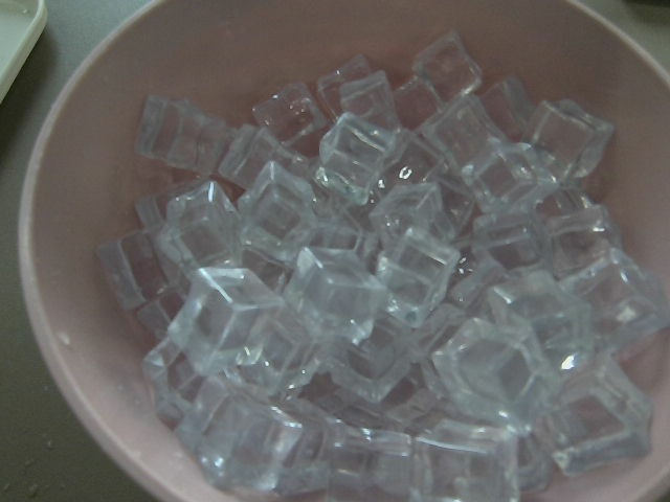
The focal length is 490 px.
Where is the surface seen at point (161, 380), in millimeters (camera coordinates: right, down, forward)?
(-52, 38, 147)

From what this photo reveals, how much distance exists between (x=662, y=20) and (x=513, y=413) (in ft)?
1.050

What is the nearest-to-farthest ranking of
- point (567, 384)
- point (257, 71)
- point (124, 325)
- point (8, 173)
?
point (567, 384), point (124, 325), point (257, 71), point (8, 173)

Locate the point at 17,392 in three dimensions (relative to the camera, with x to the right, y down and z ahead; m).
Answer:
(-0.132, 0.058, 0.201)

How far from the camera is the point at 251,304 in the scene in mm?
131

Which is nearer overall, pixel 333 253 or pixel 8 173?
pixel 333 253

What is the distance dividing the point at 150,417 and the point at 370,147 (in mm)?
112

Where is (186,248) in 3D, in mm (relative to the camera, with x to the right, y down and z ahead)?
(-46, -2, 150)

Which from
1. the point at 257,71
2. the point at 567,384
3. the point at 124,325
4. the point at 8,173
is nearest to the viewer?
the point at 567,384

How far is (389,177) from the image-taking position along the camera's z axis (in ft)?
0.609

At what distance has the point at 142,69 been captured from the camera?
0.166 m

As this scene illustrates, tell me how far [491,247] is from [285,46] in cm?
11.5

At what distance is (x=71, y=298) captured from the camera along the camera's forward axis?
0.130 metres

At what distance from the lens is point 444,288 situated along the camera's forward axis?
0.536ft

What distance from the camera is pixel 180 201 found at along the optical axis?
0.164 metres

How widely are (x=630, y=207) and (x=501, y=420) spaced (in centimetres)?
9.7

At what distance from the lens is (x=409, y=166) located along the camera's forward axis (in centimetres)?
18.9

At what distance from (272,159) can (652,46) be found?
27.5 centimetres

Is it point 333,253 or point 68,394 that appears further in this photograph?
point 333,253

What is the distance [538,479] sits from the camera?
129 mm

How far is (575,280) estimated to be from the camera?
15.8 centimetres

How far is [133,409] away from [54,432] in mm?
97

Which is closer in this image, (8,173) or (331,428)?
(331,428)
